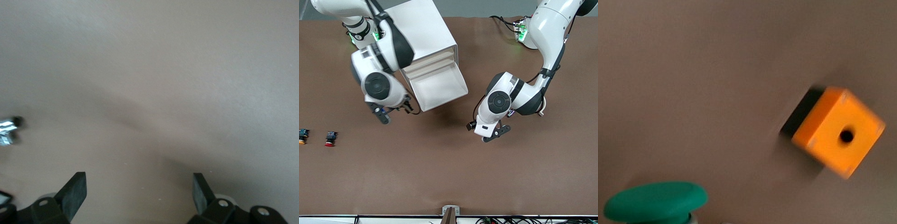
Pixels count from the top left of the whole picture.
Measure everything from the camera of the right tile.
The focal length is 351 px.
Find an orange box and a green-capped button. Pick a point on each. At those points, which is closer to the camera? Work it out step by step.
Orange box: pixel (839, 131), depth ≈ 38.9 cm
Green-capped button: pixel (657, 205), depth ≈ 12.4 cm
Depths: 12.4 < 38.9
Closer to the camera: green-capped button
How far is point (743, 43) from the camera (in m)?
0.40
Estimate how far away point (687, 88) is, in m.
0.39
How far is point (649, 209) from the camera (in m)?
0.12
